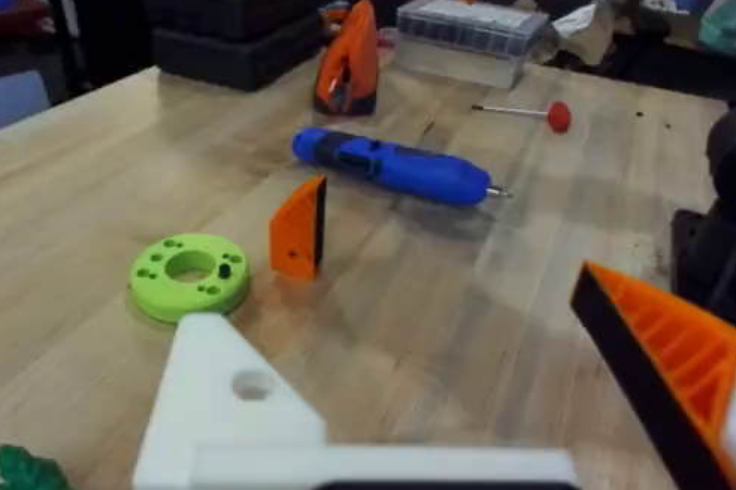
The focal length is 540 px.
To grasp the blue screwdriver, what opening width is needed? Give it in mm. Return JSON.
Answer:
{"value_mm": 46}
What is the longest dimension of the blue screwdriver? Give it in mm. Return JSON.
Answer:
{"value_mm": 219}
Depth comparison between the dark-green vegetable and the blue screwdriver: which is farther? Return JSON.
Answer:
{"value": "blue screwdriver"}
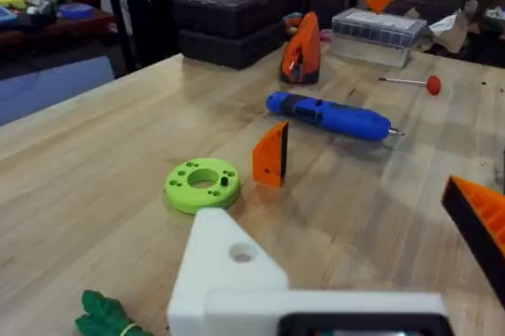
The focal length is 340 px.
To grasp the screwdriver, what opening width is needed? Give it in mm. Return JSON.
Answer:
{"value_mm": 46}
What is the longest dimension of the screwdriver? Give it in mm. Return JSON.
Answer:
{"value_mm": 222}
